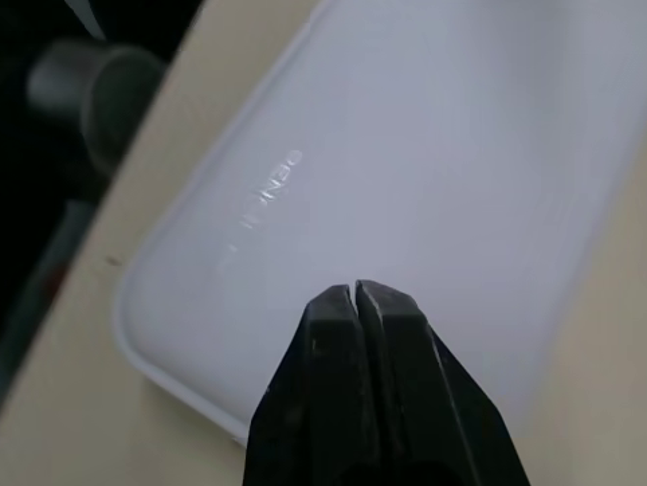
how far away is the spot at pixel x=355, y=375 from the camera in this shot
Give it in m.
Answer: 0.066 metres.
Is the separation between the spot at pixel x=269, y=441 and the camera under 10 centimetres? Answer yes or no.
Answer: Yes.
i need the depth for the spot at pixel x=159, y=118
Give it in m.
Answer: 0.197 metres.
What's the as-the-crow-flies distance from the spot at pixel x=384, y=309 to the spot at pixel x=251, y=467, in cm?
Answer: 2.9 centimetres.
